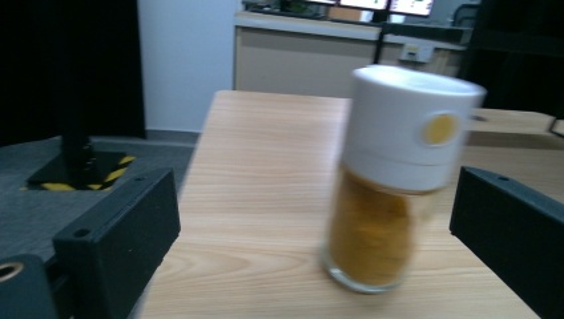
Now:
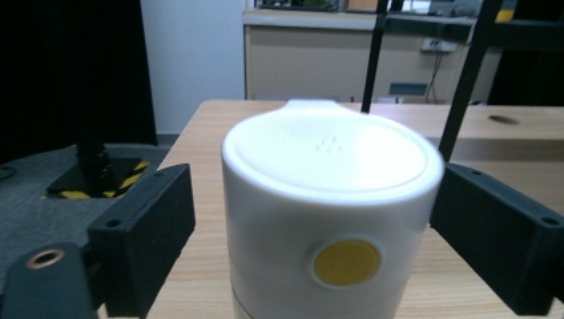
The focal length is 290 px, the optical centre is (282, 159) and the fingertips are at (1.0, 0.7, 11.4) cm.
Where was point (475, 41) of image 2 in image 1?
[472, 42]
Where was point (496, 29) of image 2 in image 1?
[487, 34]
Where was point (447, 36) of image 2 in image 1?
[448, 39]
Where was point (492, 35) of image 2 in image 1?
[484, 38]
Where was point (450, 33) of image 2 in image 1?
[449, 37]
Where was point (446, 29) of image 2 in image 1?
[446, 34]
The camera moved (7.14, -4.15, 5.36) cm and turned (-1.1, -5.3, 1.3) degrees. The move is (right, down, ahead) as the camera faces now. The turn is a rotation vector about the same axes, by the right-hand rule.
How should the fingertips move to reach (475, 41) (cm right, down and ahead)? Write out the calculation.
In image 1: (472, 42)
Lens distortion: small
Without the rotation = (472, 42) rotated by (1.1, 5.3, -1.3) degrees = (512, 22)
Shift in x = 512 - 475 = 37 px
Pixels from centre = 512 - 282 = 230 px
Depth = (focal length * move right - pixels from centre * move ahead) / shift = (290 * 7.14 - 230 * 5.36) / 37 = (2070.6 - 1232.8) / 37 = 837.8 / 37 = 22.6 cm
Right of the camera ~ 15.2 cm
Down from the camera ~ -9.4 cm
From the fingertips = (right, down, depth) - fingertips = (15.2, -9.4, 22.6) - (1.0, 0.7, 11.4) = (14.2, -10.1, 11.2) cm
If I closed now, would that point be between the fingertips? no
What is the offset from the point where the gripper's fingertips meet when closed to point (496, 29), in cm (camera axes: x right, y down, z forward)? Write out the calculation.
In image 1: (487, 34)
Lens distortion: small
Without the rotation = (487, 34) rotated by (1.1, 5.3, -1.3) degrees = (529, 12)
Shift in x = 529 - 496 = 33 px
Pixels from centre = 529 - 282 = 247 px
Depth = (focal length * move right - pixels from centre * move ahead) / shift = (290 * 7.14 - 247 * 5.36) / 33 = (2070.6 - 1323.92) / 33 = 746.68 / 33 = 22.6 cm
Right of the camera ~ 16.9 cm
Down from the camera ~ -10.3 cm
From the fingertips = (right, down, depth) - fingertips = (16.9, -10.3, 22.6) - (1.0, 0.7, 11.4) = (15.9, -11.0, 11.2) cm
If I closed now, would that point be between the fingertips? no
